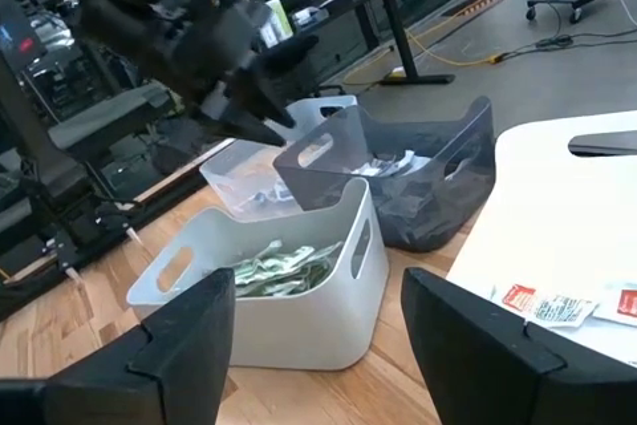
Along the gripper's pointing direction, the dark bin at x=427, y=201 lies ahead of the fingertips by 25.7 centimeters.
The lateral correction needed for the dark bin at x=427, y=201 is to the right.
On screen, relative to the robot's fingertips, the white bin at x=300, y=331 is lower.
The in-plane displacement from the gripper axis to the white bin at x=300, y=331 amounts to 0.1 centimeters right and 12.3 centimeters down.
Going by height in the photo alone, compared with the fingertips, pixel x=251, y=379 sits lower.
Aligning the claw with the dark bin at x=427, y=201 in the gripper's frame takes 11.4 centimeters right and 6.8 centimeters down.
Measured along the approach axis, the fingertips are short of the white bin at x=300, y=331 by 14.9 centimeters.
